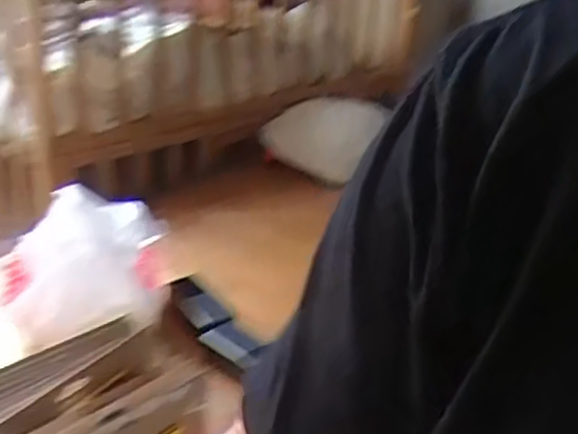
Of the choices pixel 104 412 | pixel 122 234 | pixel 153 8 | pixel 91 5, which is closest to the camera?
pixel 104 412

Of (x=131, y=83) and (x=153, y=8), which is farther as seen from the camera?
(x=153, y=8)

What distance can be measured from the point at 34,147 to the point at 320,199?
52.9cm

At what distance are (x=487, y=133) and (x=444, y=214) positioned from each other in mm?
30

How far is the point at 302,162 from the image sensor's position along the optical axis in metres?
1.79

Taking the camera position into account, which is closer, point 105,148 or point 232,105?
point 105,148

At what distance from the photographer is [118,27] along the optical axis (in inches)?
56.59

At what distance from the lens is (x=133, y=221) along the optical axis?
3.373 feet

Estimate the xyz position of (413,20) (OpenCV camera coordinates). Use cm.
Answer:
(33.8, -53.3, 195.9)

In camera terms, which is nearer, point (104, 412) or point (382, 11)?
point (104, 412)

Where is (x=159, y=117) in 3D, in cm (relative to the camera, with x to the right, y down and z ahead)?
(-25.8, -19.8, 143.4)

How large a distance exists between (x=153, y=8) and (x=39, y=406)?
1.06 meters

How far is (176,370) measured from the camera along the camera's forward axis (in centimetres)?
70.1

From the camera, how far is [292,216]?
1307 millimetres

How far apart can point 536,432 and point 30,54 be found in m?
1.26

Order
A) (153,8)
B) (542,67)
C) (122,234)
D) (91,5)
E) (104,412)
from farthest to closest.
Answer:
(153,8), (91,5), (122,234), (104,412), (542,67)

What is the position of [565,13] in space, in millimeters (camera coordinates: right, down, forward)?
(90, -66, 235)

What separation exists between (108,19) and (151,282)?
24.41 inches

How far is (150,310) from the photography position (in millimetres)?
1054

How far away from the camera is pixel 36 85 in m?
1.16

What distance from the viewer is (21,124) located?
1.23 metres

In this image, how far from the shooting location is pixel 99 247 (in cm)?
98.2

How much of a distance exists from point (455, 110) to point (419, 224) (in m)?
0.04
